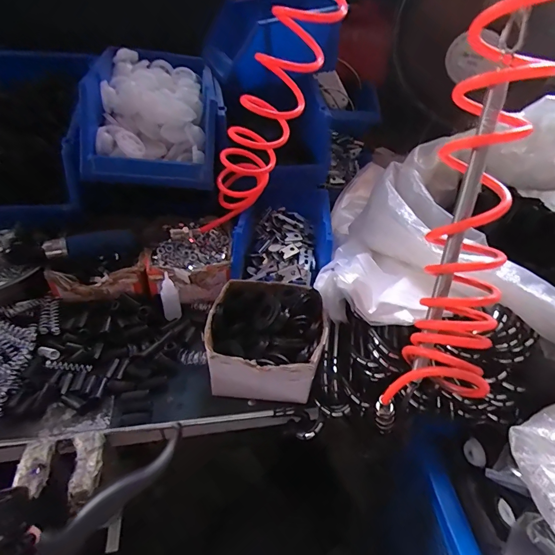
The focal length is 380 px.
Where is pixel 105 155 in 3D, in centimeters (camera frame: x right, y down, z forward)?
(-28.6, -20.2, 62.5)

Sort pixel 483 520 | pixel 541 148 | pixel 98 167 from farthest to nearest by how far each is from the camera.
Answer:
1. pixel 98 167
2. pixel 541 148
3. pixel 483 520

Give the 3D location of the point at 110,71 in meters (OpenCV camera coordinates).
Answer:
(-0.306, -0.378, 0.690)

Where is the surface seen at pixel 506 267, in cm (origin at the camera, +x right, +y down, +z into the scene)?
(25.5, -1.1, 41.9)

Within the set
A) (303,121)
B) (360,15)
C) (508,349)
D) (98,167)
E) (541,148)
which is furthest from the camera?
(360,15)

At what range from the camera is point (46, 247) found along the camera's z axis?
0.560m

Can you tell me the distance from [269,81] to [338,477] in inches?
27.84

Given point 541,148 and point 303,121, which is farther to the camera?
point 303,121

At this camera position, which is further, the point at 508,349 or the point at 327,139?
the point at 327,139

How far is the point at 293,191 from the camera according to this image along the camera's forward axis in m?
0.715

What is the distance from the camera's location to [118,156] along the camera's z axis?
0.613m

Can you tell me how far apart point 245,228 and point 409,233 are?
0.808 ft

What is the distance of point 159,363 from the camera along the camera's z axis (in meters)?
0.498

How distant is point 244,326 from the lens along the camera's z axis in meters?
0.502

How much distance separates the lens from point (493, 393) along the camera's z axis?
1.393 ft

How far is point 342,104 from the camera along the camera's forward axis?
2.842ft

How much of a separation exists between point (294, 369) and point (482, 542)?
317 mm

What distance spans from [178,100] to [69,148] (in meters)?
0.215

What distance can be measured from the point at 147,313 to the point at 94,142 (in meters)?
0.291

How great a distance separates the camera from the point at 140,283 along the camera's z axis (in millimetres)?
569

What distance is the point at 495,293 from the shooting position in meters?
0.361

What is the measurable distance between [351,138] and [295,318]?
1.864 ft

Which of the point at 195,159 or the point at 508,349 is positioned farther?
the point at 195,159
